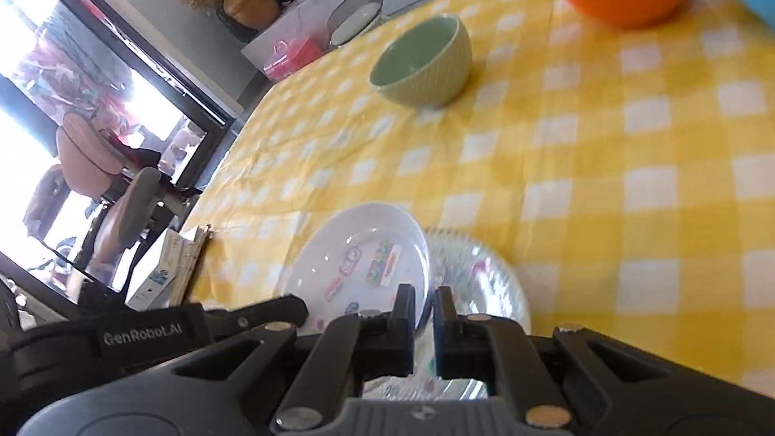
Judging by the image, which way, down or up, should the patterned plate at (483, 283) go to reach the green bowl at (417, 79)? up
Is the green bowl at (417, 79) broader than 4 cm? Yes
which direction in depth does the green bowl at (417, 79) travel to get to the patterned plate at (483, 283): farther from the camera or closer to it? closer
